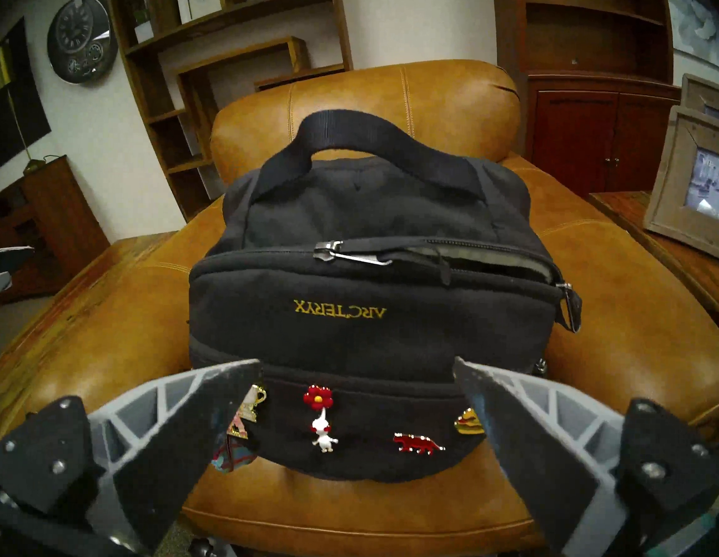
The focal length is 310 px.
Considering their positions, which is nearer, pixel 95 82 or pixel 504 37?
pixel 504 37

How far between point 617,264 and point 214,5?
6.470 ft

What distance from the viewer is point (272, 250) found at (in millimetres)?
167

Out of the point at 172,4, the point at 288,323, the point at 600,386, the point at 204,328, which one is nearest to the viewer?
the point at 288,323

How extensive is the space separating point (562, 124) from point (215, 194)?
2006 millimetres

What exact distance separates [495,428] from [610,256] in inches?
17.52

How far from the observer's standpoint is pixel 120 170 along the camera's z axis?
73.26 inches

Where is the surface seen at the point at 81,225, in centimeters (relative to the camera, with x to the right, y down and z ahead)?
(-209.1, -40.9, 197.7)

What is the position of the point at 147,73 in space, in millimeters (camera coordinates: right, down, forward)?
(-1136, -1107, 1387)

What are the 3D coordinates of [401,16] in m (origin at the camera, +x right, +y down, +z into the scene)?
(0.210, -1.289, 1.335)

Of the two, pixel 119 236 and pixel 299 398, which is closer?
pixel 299 398

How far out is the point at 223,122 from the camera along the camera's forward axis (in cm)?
78.3

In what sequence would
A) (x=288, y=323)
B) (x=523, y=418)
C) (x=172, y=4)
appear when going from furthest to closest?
(x=172, y=4), (x=288, y=323), (x=523, y=418)

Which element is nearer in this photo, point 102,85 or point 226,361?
point 226,361

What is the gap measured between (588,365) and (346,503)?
333mm

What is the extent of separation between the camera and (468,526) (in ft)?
1.051

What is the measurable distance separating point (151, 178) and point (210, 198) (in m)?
0.426

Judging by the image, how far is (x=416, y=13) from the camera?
1323 mm

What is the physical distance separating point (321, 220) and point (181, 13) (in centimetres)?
197.1

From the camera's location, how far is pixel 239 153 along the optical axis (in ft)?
2.524

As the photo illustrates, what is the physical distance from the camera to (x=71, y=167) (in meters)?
1.846

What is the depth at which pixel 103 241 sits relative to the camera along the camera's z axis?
2187 millimetres

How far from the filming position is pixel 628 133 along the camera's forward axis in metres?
1.188
